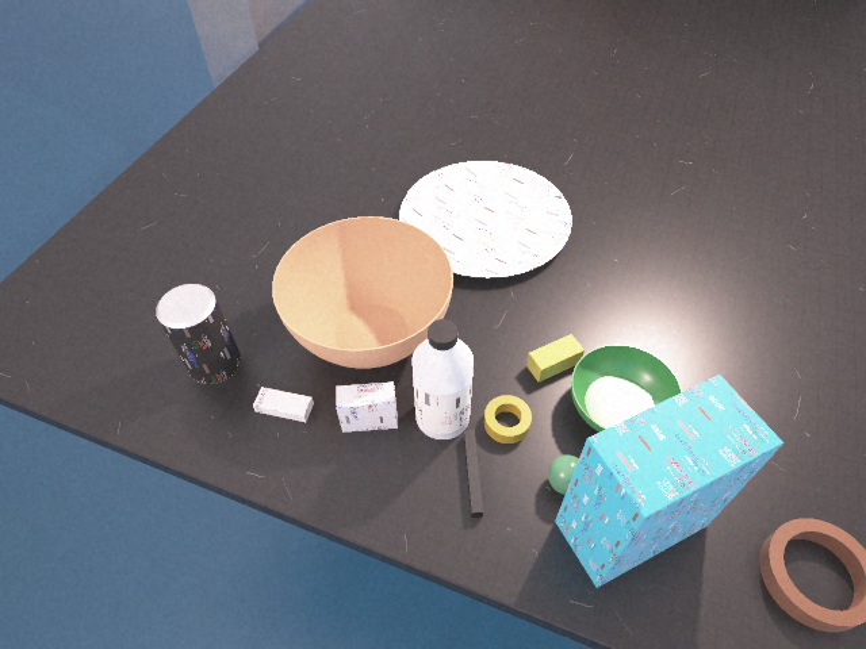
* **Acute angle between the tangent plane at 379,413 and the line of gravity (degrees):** 0
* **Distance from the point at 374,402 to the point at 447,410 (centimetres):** 8
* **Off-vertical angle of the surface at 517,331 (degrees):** 90
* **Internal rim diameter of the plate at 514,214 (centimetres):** 26
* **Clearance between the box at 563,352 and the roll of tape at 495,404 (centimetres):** 4
